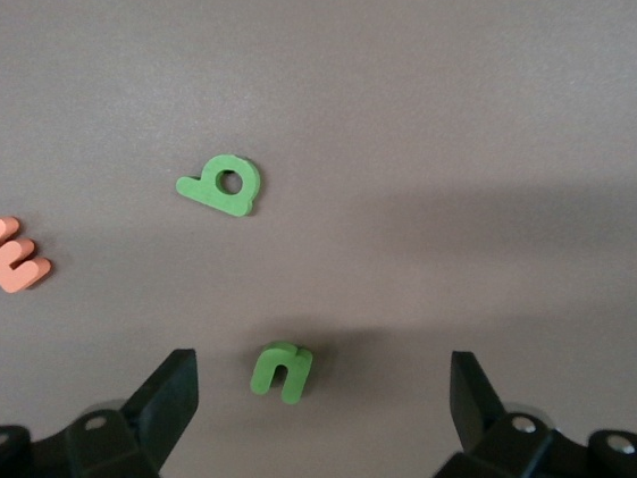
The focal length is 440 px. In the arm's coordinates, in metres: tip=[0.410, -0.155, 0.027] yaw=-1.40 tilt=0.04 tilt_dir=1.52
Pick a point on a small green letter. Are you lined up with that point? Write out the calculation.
Small green letter: at (281, 353)
Spot straight below the gripper: (331, 340)
Gap right in the image ≈ -0.022 m
Gap up in the image ≈ -0.002 m
Image right, in the arm's axes = (cos(yaw), sin(yaw)) = (cos(-1.40), sin(-1.40)) = (0.170, -0.985)
Image up, in the arm's axes = (-sin(yaw), cos(yaw)) = (0.985, 0.170)
Move = gap right * image right + gap up * image up = -0.022 * (0.170, -0.985) + (-0.002) * (0.985, 0.170) = (-0.006, 0.021) m
New position = tip + move = (0.410, -0.155) + (-0.006, 0.021) = (0.404, -0.134) m
Distance to move = sqrt((-0.006)^2 + 0.021^2) = 0.022 m
Lined up (within 0.02 m)? 0.022 >= 0.02, so no
